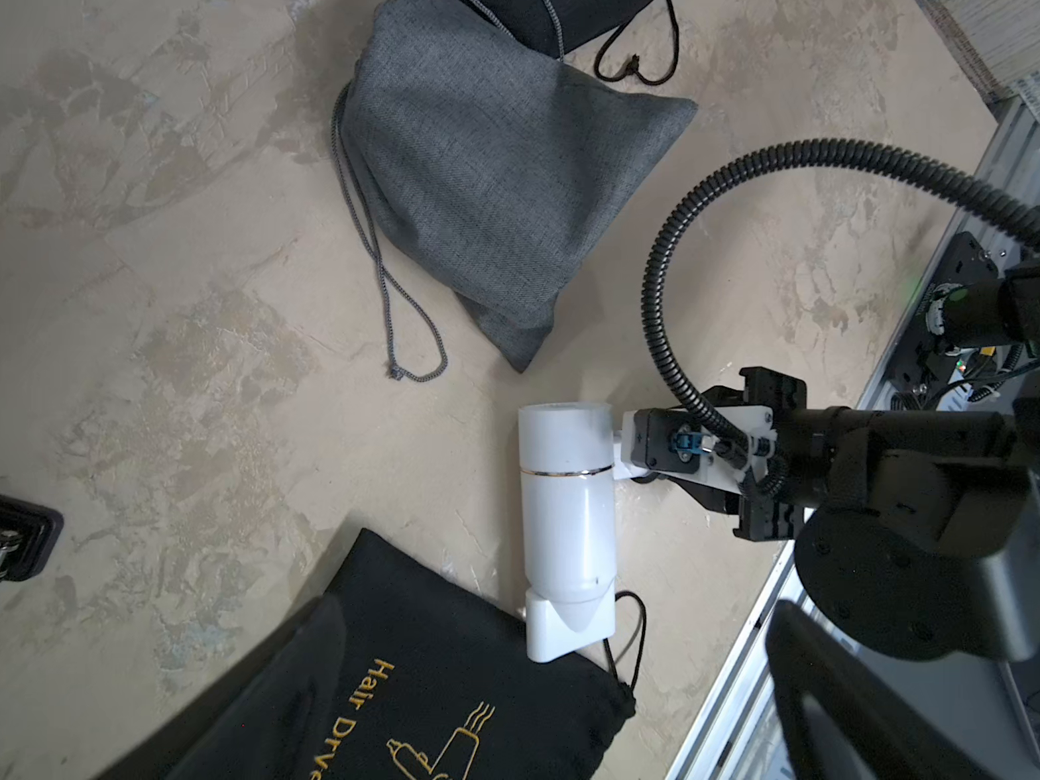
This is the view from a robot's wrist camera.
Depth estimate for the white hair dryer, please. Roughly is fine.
289mm.
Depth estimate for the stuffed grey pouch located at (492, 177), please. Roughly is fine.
268mm.
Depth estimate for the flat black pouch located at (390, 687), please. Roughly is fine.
296mm.
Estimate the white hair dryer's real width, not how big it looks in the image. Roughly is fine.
62mm.
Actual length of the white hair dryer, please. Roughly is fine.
160mm.
